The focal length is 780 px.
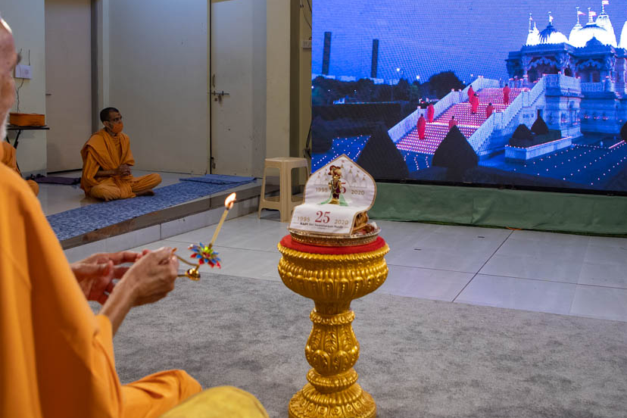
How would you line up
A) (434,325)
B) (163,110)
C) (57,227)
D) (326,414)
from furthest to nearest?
(163,110)
(57,227)
(434,325)
(326,414)

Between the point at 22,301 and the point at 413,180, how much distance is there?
20.5 ft

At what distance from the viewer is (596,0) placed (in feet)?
21.3

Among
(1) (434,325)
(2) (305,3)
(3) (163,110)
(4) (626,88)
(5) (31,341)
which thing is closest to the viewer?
(5) (31,341)

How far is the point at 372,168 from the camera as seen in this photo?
7324 mm

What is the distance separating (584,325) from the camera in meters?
3.90

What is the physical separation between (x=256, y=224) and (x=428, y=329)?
10.7 feet

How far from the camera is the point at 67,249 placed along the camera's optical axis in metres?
4.89

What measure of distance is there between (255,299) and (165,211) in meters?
2.37

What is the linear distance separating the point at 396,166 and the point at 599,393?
4.36 metres

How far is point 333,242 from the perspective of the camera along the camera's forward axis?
8.63 ft

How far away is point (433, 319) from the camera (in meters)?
3.93

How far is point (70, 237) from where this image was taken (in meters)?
5.09

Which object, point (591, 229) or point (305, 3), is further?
point (305, 3)

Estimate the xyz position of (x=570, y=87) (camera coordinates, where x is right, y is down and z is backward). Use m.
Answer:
(2.15, -1.02, -6.66)

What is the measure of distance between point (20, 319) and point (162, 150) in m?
8.92

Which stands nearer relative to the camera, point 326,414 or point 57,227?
point 326,414

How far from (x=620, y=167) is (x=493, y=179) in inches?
40.2

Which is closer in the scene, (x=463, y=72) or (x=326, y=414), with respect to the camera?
(x=326, y=414)

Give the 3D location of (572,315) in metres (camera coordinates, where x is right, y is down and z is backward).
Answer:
(1.32, 0.55, -4.09)

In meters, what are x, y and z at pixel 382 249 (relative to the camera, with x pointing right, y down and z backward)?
(0.24, 0.14, -2.71)

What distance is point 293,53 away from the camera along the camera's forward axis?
829 cm

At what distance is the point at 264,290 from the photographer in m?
4.45
